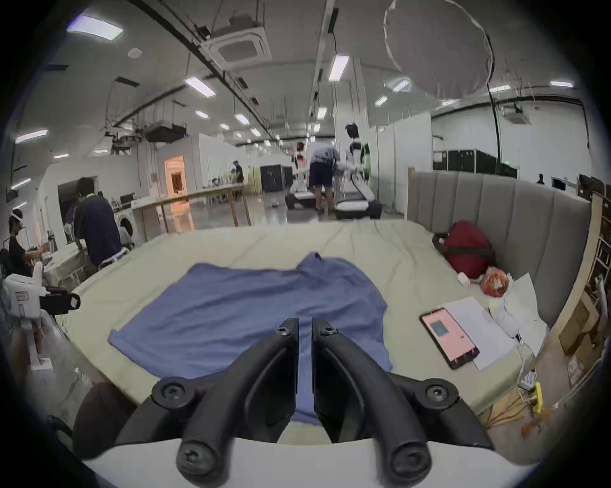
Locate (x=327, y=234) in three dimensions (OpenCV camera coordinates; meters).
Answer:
(0.118, -0.054, 0.948)

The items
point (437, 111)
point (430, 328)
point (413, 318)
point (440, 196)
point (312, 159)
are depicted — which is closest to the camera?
point (430, 328)

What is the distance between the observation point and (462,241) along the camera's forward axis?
0.486 meters

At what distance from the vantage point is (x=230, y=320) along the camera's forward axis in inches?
15.17

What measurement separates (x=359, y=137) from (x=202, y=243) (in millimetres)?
2492

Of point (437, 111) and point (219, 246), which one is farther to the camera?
point (437, 111)

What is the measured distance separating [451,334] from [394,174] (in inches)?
135.36

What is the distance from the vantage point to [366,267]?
0.592 m

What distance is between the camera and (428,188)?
82.4 cm

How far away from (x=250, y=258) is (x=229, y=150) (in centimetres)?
834.3

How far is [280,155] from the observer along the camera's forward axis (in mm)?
7309

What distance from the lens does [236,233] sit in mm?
1070

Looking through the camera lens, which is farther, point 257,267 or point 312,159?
point 312,159

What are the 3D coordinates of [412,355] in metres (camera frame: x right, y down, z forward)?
(0.207, 0.213, 0.265)

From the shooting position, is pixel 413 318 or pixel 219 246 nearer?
pixel 413 318

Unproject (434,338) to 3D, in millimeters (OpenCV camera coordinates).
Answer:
(270, 197, 280)

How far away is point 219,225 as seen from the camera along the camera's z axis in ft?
11.094

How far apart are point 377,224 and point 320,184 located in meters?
2.210

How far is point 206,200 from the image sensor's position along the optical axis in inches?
251.99

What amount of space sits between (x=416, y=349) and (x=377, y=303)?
0.149 m

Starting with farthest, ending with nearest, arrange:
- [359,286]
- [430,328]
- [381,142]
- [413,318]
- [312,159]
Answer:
[381,142] → [312,159] → [359,286] → [413,318] → [430,328]

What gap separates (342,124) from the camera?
494.5 cm

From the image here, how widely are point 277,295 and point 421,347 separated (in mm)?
374
